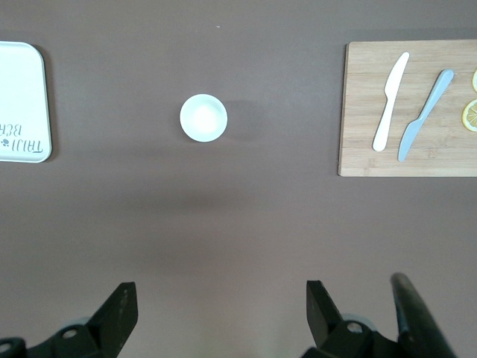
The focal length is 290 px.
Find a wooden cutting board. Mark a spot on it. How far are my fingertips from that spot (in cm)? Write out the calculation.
Where the fingertips would meet: pixel (221, 285), depth ~ 16.4 cm
Wooden cutting board: pixel (443, 151), depth ~ 53.0 cm
Ahead = object depth - fingertip depth = 53.0 - 16.4 = 36.6 cm
Right of the fingertips ~ 38.7 cm
Down from the fingertips ~ -11.4 cm
Total distance = sqrt(ahead**2 + right**2 + down**2) = sqrt(36.6**2 + 38.7**2 + (-11.4)**2) = 54.5 cm
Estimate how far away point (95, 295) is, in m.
0.64
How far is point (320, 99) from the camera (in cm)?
52.9
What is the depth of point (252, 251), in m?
0.60
